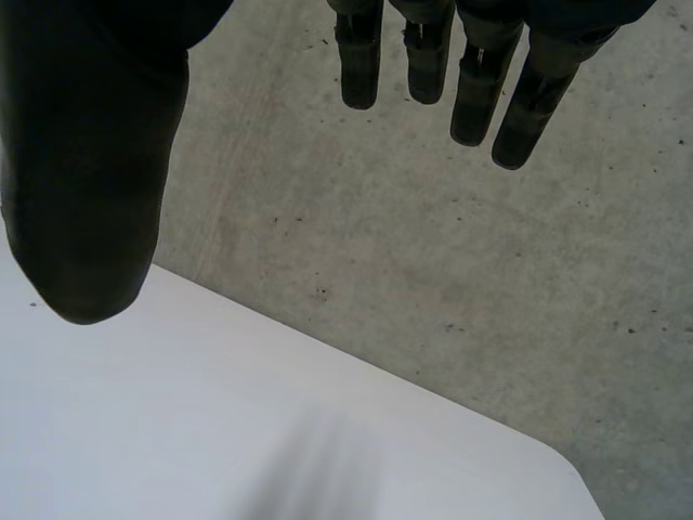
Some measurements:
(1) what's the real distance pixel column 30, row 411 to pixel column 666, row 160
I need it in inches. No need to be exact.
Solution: About 30in
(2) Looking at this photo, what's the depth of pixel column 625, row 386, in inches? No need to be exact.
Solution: About 24in
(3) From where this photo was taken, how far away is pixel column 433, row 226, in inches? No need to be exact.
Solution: About 25in
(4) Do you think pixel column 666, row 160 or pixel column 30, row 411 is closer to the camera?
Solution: Pixel column 30, row 411
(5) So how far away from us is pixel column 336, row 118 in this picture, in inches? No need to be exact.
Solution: About 25in
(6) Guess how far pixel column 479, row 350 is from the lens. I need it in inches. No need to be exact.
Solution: About 25in
